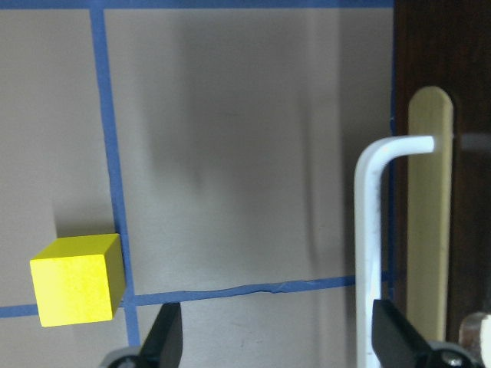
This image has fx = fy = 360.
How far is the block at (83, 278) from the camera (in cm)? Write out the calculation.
Physical size: about 6.6 cm
Edge pixels: (33, 284), (123, 274)
Apparent size = sqrt((123 - 33)^2 + (284 - 274)^2) = 91 px
Depth = focal length * physical size / apparent size = 360 * 6.6 / 91 = 26.1 cm
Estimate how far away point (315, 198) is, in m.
0.315
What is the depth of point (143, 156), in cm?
28.9
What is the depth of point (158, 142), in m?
0.289
